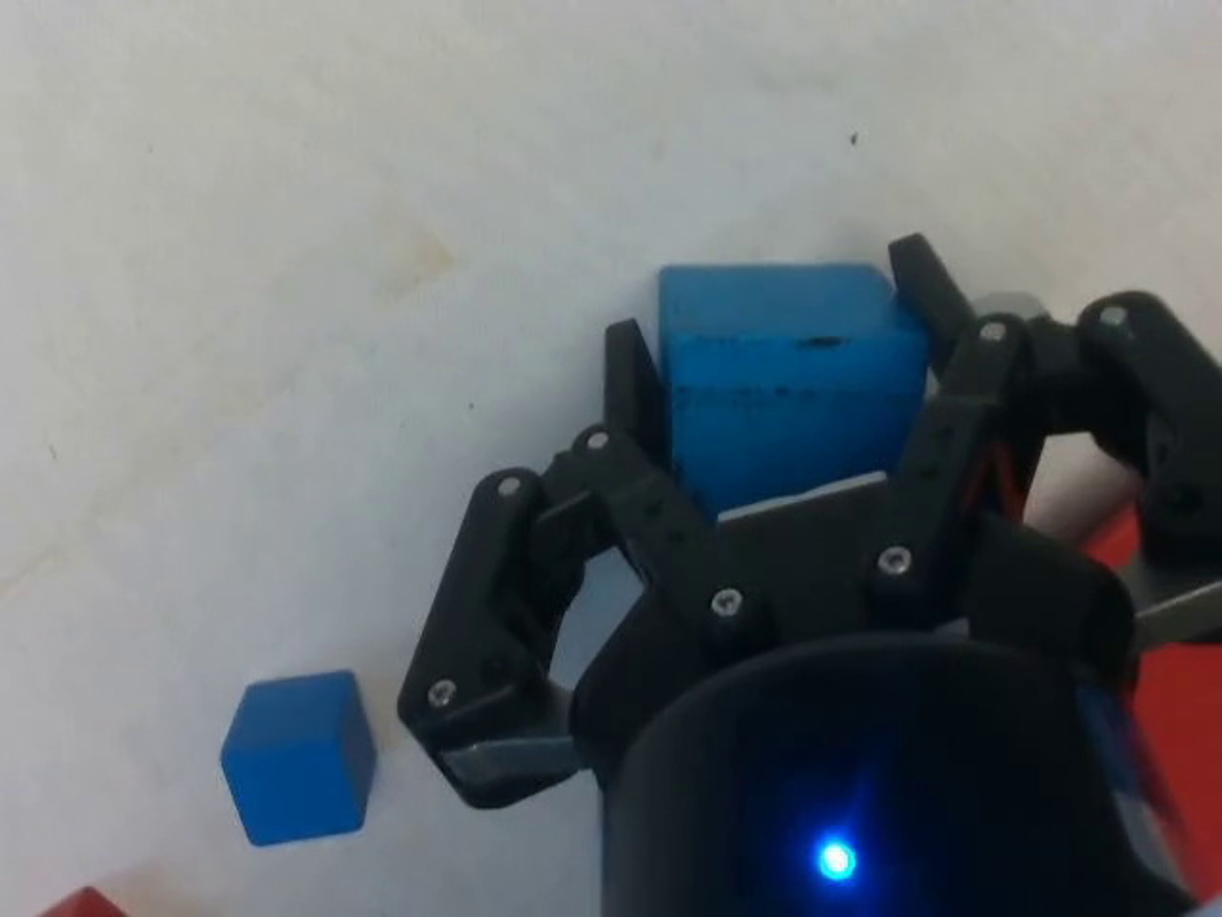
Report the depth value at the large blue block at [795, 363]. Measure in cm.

21.5 cm from the camera.

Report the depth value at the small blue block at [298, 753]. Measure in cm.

27.9 cm from the camera.

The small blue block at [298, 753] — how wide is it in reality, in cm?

About 3.9 cm, judging by the image.

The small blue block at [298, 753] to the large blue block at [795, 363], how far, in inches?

That's roughly 6.0 in.

